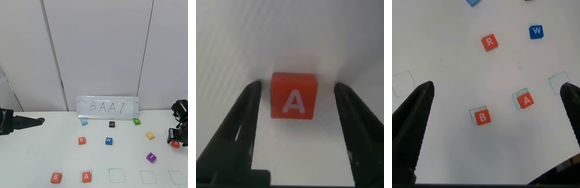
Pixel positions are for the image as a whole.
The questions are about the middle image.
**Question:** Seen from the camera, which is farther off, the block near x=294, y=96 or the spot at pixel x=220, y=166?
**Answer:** the block near x=294, y=96

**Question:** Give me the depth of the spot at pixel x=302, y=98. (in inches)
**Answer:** roughly 4.3 in

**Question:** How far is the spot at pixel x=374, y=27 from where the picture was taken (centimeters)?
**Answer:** roughly 10.6 cm

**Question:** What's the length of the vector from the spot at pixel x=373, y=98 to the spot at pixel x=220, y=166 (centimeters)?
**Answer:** roughly 11.4 cm

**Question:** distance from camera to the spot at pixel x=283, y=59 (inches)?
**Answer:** roughly 4.5 in

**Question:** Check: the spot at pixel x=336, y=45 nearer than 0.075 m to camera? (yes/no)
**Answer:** no

